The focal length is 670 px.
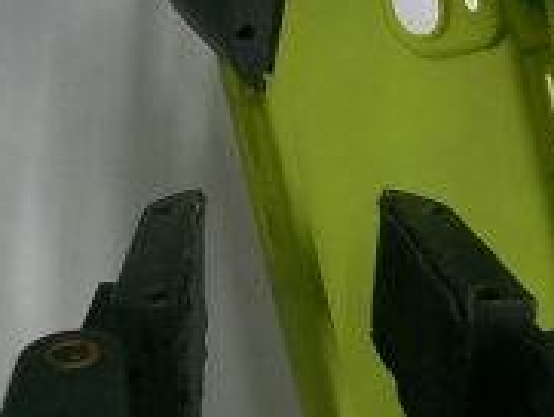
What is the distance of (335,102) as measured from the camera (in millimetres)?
125

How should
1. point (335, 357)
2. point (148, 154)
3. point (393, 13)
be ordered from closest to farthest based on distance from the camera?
point (335, 357) < point (393, 13) < point (148, 154)

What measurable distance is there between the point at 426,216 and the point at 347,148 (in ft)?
0.123

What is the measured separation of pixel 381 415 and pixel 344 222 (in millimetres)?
37

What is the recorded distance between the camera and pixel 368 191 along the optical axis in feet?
0.417

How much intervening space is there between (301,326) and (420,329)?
0.032 m

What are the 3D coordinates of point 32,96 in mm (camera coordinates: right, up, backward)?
(-55, 25, -145)

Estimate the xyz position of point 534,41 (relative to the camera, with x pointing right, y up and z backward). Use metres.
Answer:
(0.055, 0.036, -0.146)

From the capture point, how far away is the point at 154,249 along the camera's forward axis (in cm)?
8.1

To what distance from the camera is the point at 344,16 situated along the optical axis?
12.7 centimetres

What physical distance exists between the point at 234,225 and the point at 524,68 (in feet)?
0.259

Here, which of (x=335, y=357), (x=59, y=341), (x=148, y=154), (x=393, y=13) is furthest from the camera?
(x=148, y=154)

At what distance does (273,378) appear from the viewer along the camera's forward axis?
175mm

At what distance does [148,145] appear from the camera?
0.532ft

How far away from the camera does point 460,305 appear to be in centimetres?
7.2

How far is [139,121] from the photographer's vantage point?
162 millimetres

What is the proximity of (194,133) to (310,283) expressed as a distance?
74 mm

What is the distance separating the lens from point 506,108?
0.477 ft

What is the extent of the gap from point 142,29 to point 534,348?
0.423 feet

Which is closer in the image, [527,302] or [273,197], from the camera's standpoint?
[527,302]

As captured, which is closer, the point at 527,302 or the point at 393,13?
the point at 527,302

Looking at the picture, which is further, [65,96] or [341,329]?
[65,96]

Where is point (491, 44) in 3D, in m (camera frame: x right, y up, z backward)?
(0.046, 0.035, -0.146)
